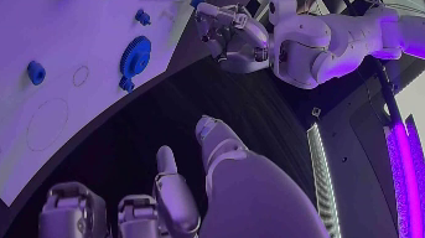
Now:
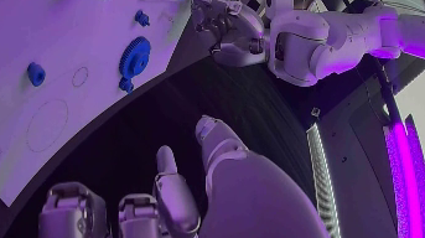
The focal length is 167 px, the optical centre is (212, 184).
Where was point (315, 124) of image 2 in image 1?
[315, 124]
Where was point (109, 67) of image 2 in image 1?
[110, 66]
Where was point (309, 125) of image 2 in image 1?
[309, 125]
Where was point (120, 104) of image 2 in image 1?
[121, 103]
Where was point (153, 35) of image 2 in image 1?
[153, 34]
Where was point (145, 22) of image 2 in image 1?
[146, 21]
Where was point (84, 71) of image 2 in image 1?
[85, 70]
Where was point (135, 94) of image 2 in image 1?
[136, 94]
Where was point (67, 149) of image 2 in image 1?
[67, 148]
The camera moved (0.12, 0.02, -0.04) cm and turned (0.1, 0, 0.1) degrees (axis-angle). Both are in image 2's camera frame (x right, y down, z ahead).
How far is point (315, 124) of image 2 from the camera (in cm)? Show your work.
Same point in image 1: (315, 124)
Lens distortion: too large to triangulate
Depth by eye ≈ 291.9 cm
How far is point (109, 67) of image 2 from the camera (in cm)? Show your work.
Same point in image 1: (110, 66)
Lens distortion: too large to triangulate
Depth by eye ≈ 19.2 cm
